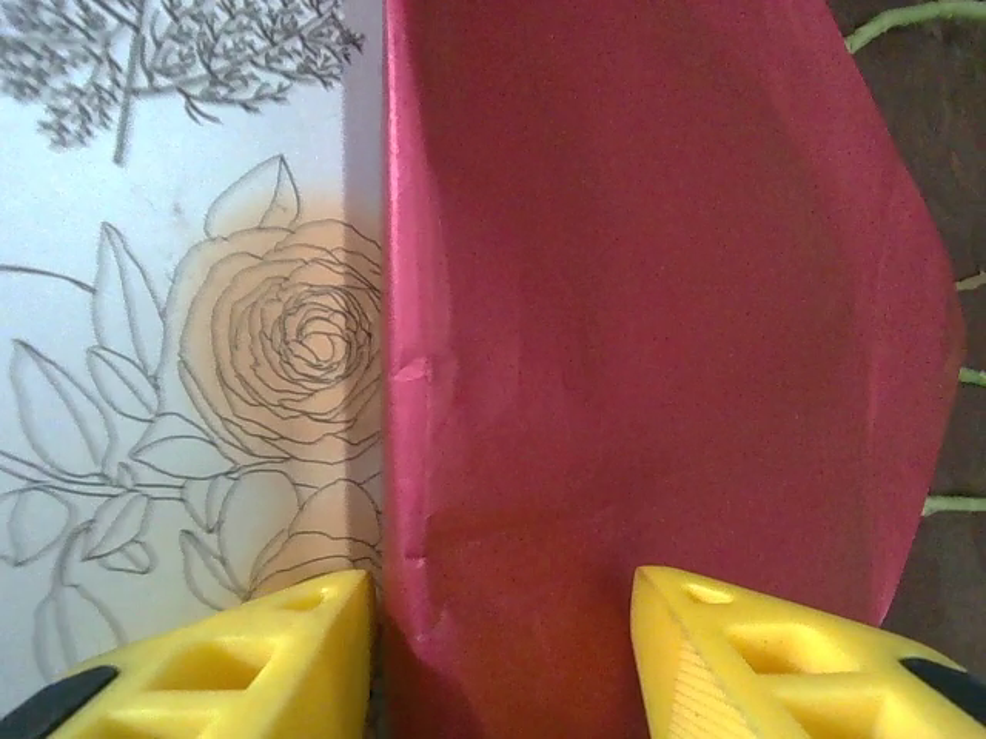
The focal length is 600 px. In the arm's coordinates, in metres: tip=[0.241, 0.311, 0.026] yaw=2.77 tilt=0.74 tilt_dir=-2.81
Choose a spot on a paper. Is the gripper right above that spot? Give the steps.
Paper: at (190, 153)
Where the gripper would land: (487, 589)
Gap right in the picture ≈ -0.042 m
Gap up in the picture ≈ 0.065 m
Picture right, in the arm's axes = (cos(yaw), sin(yaw)) = (cos(2.77), sin(2.77)) = (-0.932, 0.363)
Picture up, in the arm's axes = (-sin(yaw), cos(yaw)) = (-0.363, -0.932)
Move = gap right × picture right + gap up × picture up = -0.042 × (-0.932, 0.363) + 0.065 × (-0.363, -0.932) = (0.016, -0.076) m
Target = tip + move = (0.241, 0.311) + (0.016, -0.076) = (0.257, 0.235) m
Length of the move = √(0.016² + (-0.076)²) = 0.078 m
Lined up (within 0.02 m)? 0.078 ≥ 0.02, so no
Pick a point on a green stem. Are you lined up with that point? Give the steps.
Green stem: at (871, 34)
Where the gripper would land: (487, 589)
Gap right in the picture ≈ 0.145 m
Gap up in the picture ≈ 0.137 m
Picture right, in the arm's axes = (cos(yaw), sin(yaw)) = (cos(2.77), sin(2.77)) = (-0.932, 0.363)
Picture up, in the arm's axes = (-sin(yaw), cos(yaw)) = (-0.363, -0.932)
Move = gap right × picture right + gap up × picture up = 0.145 × (-0.932, 0.363) + 0.137 × (-0.363, -0.932) = (-0.185, -0.075) m
Target = tip + move = (0.241, 0.311) + (-0.185, -0.075) = (0.056, 0.236) m
Length of the move = √((-0.185)² + (-0.075)²) = 0.200 m
Lined up (within 0.02 m)? 0.200 ≥ 0.02, so no
